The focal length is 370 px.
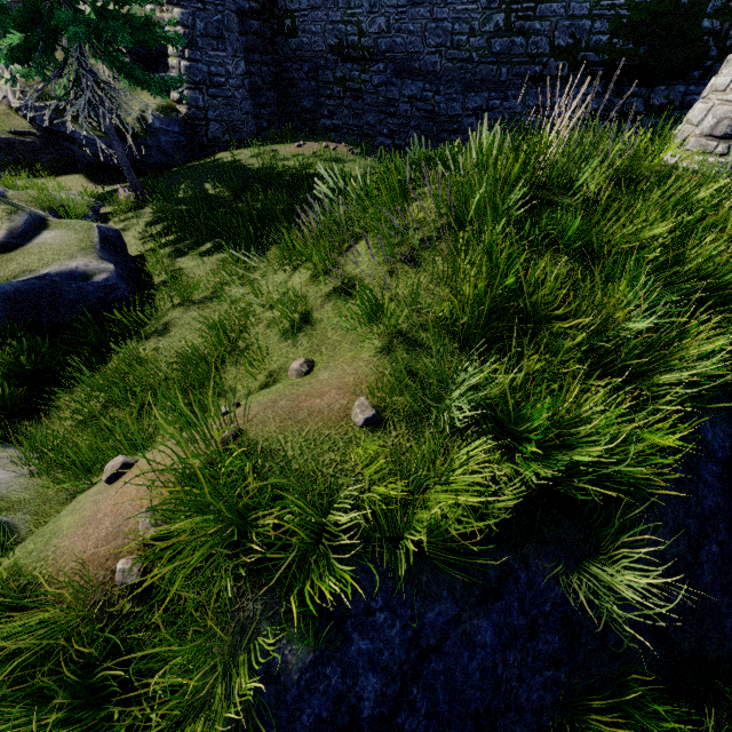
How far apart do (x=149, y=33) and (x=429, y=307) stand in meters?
13.4

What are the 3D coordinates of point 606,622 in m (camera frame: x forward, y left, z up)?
(3.45, -2.27, -2.42)

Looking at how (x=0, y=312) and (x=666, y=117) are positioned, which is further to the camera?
(x=666, y=117)

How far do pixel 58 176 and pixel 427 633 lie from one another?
77.0ft

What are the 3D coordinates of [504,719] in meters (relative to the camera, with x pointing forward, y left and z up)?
(3.35, -1.27, -3.24)

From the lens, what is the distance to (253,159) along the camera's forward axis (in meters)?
14.3

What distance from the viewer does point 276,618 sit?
2.65 m

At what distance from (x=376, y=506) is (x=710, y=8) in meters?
17.8

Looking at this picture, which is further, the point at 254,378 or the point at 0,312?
the point at 0,312

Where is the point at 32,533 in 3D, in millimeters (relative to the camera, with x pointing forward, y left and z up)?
(3809, 3469, -1744)

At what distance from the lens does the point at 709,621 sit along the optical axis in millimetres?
3672

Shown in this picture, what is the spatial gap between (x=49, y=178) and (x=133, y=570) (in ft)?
68.0

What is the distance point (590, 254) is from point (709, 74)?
13903 millimetres

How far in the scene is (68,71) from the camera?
10.2 m

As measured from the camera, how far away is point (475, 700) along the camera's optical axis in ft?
10.5

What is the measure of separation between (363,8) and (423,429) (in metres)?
19.9

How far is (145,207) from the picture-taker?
12.4 metres

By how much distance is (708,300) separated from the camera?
432cm

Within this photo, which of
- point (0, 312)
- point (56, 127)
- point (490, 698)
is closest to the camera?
point (490, 698)

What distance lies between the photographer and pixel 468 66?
48.9 ft

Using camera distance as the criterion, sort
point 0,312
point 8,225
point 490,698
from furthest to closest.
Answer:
1. point 8,225
2. point 0,312
3. point 490,698

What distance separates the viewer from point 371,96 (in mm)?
16719
